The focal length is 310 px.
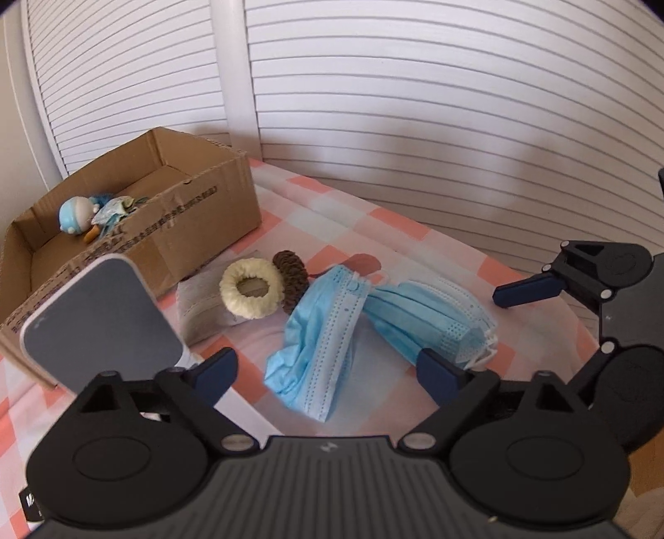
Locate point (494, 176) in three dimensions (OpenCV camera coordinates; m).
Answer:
(0.210, -0.129, 0.336)

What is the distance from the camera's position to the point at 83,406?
0.060 m

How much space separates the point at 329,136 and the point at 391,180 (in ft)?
0.332

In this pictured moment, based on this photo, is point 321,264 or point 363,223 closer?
point 321,264

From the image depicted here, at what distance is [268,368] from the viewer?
6.38 inches

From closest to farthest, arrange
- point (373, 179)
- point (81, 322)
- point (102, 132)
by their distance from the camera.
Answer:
point (81, 322) → point (373, 179) → point (102, 132)

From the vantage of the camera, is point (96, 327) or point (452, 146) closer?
point (96, 327)

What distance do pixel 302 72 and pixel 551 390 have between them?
0.390 metres

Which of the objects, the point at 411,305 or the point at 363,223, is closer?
the point at 411,305

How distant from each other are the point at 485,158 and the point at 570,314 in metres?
0.216

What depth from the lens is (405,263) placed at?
24.0 cm

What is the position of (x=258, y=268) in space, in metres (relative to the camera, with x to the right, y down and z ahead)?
(-0.046, -0.007, 0.203)

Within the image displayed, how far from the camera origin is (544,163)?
0.293 meters

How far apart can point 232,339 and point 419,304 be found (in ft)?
0.410

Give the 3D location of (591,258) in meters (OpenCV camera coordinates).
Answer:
(0.170, -0.013, 0.145)

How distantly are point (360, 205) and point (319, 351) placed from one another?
0.183 m

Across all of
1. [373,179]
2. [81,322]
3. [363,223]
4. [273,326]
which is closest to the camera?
[81,322]

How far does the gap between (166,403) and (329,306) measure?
0.102 meters

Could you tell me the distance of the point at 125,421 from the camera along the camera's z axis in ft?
0.185

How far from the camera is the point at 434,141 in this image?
13.12 inches

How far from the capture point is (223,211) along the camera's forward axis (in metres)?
0.235

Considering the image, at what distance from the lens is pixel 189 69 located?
371mm

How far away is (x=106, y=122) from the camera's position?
0.484 metres
